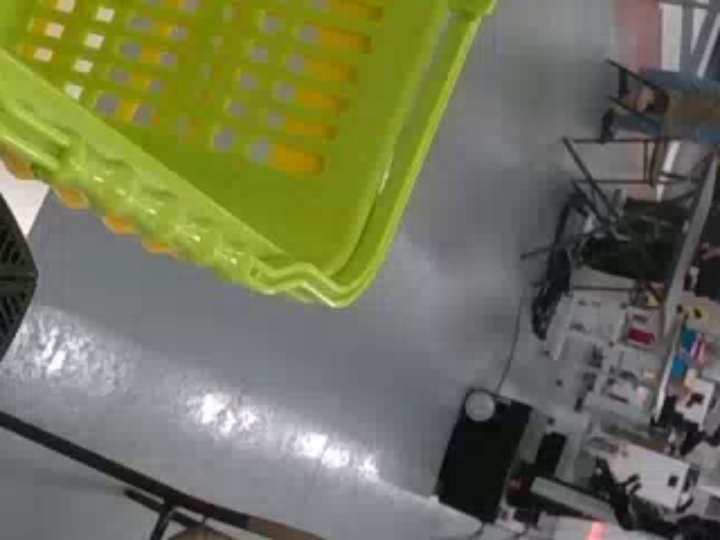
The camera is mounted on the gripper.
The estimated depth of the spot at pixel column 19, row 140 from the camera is 0.18 m.
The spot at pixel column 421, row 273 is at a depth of 3.27 m.
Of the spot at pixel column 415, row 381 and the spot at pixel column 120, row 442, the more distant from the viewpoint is the spot at pixel column 415, row 381.
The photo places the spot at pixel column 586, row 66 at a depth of 4.72 m.
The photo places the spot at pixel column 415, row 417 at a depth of 3.69 m.
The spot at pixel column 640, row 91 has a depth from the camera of 5.22 m.
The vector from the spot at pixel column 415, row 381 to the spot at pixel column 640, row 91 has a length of 2.62 m.
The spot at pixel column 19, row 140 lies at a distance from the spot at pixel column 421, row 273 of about 3.10 m.
